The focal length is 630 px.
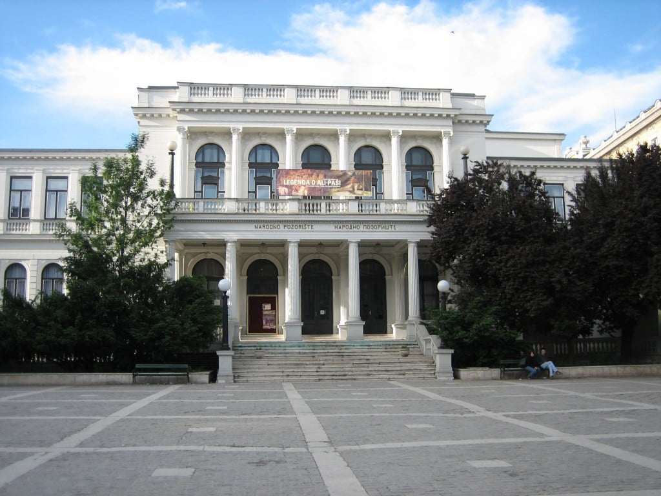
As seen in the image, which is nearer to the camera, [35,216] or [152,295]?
[152,295]

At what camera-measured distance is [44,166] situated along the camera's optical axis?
121 feet

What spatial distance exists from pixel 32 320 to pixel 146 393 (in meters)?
7.77

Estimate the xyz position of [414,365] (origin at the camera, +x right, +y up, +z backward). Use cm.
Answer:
(353, -494, -2625)

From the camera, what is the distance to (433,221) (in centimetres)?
2992

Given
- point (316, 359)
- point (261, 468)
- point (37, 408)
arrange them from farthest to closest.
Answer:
point (316, 359), point (37, 408), point (261, 468)

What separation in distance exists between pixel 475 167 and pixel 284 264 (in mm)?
11950

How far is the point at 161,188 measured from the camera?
29031 mm

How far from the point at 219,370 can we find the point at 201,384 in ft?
3.36

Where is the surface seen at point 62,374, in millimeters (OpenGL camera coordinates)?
(-9649, -4551, -22594)

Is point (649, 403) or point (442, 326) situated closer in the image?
point (649, 403)

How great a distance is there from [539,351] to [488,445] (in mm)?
20669

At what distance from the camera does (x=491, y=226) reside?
26891 millimetres

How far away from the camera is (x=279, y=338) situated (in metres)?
33.3

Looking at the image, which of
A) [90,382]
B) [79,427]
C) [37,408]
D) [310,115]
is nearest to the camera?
[79,427]

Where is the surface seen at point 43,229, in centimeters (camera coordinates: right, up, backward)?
(-1647, 106, -3597)

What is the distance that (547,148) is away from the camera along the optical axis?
43.6 m

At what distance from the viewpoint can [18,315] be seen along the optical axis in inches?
947

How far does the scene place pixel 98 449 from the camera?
398 inches

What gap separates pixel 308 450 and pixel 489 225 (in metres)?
18.6

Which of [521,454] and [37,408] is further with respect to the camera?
[37,408]

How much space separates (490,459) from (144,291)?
1885 centimetres

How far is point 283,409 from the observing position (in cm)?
1551
